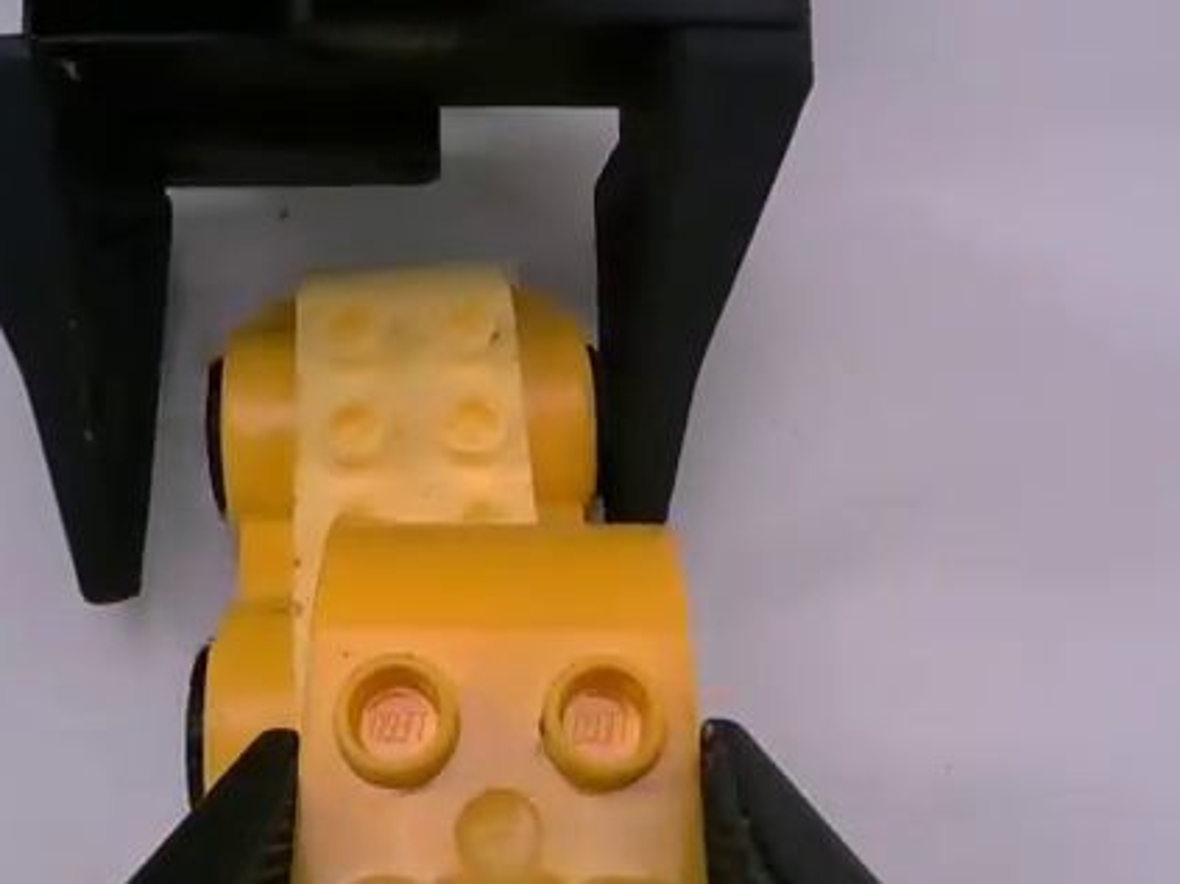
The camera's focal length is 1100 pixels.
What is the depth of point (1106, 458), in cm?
19.6
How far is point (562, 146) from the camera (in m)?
0.231
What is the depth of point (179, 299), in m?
0.206
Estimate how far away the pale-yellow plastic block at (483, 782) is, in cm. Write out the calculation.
Physical size ≈ 3.0 cm
Endpoints: (302, 782), (696, 782)
Size in pixels = 696 − 302 = 394 px
Distance from the camera = focal length × physical size / size in pixels = 1100 × 3.0 / 394 = 8.4 cm
